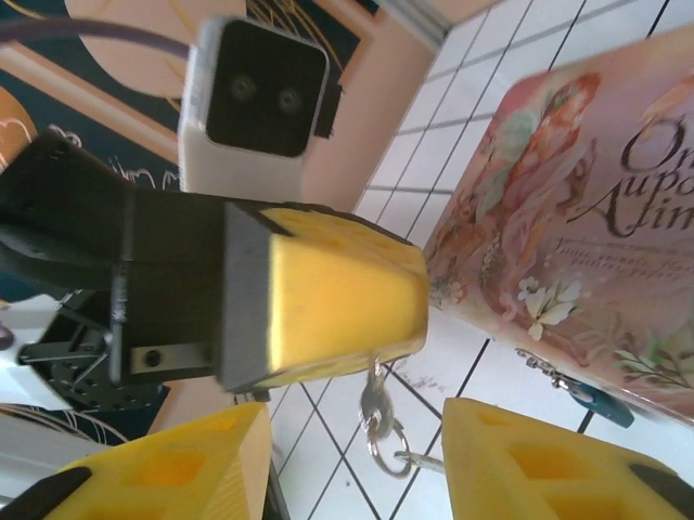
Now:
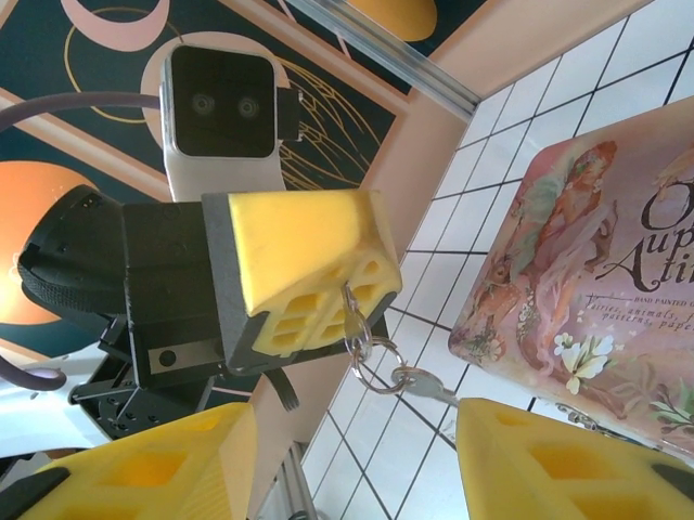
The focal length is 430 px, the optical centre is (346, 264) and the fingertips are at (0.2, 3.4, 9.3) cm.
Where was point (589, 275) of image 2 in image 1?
[560, 218]
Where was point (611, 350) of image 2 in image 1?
[577, 297]
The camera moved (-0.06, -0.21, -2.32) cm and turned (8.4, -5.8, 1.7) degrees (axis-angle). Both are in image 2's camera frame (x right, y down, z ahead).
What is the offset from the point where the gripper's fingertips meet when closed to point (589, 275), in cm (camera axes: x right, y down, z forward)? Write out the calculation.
Match in image 1: (560, 218)
Lens distortion: small
Without the rotation = (560, 218) rotated by (-8.4, 5.8, -1.7) degrees = (615, 273)
Parallax in x = 615 − 589 = 26 px
Pixels from centre = 615 − 346 = 269 px
Depth = (focal length × move right − pixels from centre × move ahead) ÷ parallax = (430 × (-0.06) − 269 × (-2.32)) ÷ 26 = (-25.8 − (-624.08)) ÷ 26 = 598.28 ÷ 26 = 23.0 cm
Right of the camera = (x − centre x) × depth ÷ focal length = (589 − 346) × 23.0 ÷ 430 = 13.0 cm
Down from the camera = (y − centre y) × depth ÷ focal length = (275 − 264) × 23.0 ÷ 430 = 0.6 cm
Offset = (right, down, depth) − fingertips = (13.0, 0.6, 23.0) − (0.2, 3.4, 9.3) = (12.8, -2.8, 13.7) cm
Between the fingers? no
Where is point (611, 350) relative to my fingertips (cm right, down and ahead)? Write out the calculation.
Match in image 1: (577, 297)
Lens distortion: small
Without the rotation = (577, 297) rotated by (-8.4, 5.8, -1.7) degrees = (645, 358)
Parallax in x = 645 − 611 = 34 px
Pixels from centre = 645 − 346 = 299 px
Depth = (focal length × move right − pixels from centre × move ahead) ÷ parallax = (430 × (-0.06) − 299 × (-2.32)) ÷ 34 = (-25.8 − (-693.68)) ÷ 34 = 667.88 ÷ 34 = 19.6 cm
Right of the camera = (x − centre x) × depth ÷ focal length = (611 − 346) × 19.6 ÷ 430 = 12.1 cm
Down from the camera = (y − centre y) × depth ÷ focal length = (350 − 264) × 19.6 ÷ 430 = 3.9 cm
Offset = (right, down, depth) − fingertips = (12.1, 3.9, 19.6) − (0.2, 3.4, 9.3) = (11.9, 0.5, 10.3) cm
Between the fingers? no
